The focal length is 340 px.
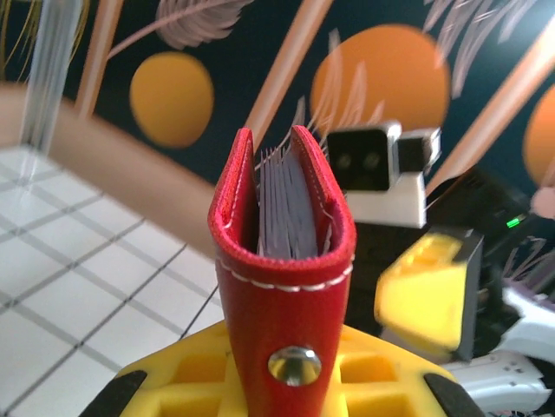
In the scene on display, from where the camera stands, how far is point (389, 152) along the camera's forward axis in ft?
0.67

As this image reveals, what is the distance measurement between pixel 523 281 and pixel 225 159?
61.1cm

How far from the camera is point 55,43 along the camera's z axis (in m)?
0.67

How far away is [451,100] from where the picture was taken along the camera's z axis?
566 millimetres

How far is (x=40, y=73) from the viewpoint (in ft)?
2.25

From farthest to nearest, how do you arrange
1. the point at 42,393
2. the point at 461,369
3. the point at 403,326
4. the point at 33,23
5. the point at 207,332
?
the point at 33,23, the point at 461,369, the point at 42,393, the point at 403,326, the point at 207,332

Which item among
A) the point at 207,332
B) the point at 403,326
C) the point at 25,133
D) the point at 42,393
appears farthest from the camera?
the point at 25,133

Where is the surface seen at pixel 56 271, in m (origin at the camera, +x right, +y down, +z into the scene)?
(-0.320, 0.089, 0.497)

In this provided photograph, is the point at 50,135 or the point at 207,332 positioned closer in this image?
the point at 207,332

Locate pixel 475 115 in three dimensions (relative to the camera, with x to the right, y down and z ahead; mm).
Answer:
(332, -158, 565)

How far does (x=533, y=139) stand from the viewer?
557 mm

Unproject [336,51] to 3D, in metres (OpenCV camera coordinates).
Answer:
(0.104, -0.270, 0.581)

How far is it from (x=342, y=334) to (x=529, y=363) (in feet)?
1.56

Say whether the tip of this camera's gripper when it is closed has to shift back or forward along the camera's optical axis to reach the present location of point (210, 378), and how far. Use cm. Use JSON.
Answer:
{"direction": "back", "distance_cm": 2.1}

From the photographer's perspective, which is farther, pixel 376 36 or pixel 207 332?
pixel 376 36

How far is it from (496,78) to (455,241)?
0.52m

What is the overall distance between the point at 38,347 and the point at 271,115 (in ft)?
1.63

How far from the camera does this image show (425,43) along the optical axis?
0.55m

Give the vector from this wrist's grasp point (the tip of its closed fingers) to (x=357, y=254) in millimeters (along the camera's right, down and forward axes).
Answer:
(50, -6, 123)

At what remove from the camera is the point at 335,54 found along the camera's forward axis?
58.3cm

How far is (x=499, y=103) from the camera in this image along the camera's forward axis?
0.55 metres

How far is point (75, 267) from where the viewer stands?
0.52 metres

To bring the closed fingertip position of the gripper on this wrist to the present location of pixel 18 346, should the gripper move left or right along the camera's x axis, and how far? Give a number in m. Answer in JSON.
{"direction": "left", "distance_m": 0.297}

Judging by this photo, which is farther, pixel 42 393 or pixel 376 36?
pixel 376 36

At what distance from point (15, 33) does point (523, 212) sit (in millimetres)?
808

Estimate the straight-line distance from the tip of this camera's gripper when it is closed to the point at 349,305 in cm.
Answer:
13.0

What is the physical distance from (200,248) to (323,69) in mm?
417
